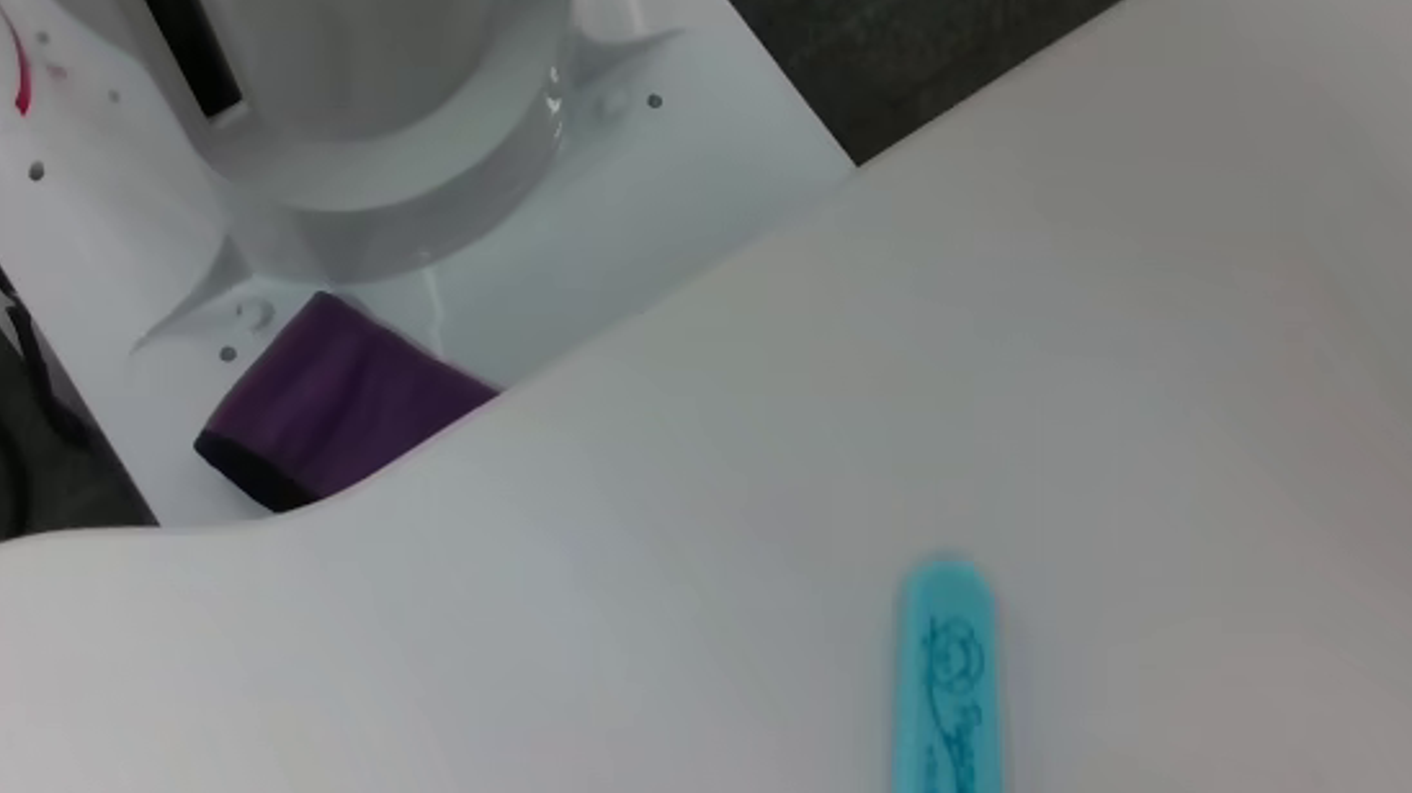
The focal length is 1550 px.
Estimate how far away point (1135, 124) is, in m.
0.278
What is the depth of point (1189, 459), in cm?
25.9
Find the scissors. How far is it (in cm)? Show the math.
Position in the image: (949, 768)
Opposite edges: (892, 765), (1001, 765)
Size in pixels = 1001 - 892 = 109 px
Actual size ≈ 1.6 cm
Distance = focal length * actual size / size in pixels = 1550 * 1.6 / 109 = 22.8 cm
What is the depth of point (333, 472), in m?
0.748
